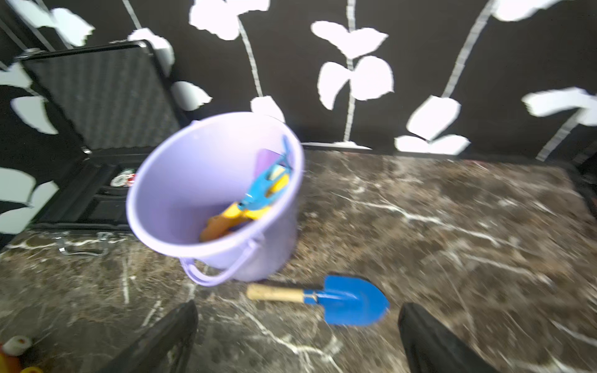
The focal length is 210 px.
[request] the fingertips are the origin. camera axes are x right, y down, z forward. where is the blue trowel, in cm?
[reply] (8.7, 10.3, 21.2)
[request] If the gripper had to move its fingertip point to the wooden handle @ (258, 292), what x, y, z displacement in cm along the camera axes (x right, y down, z forward) would that be?
[reply] (-5.8, 9.3, 22.5)
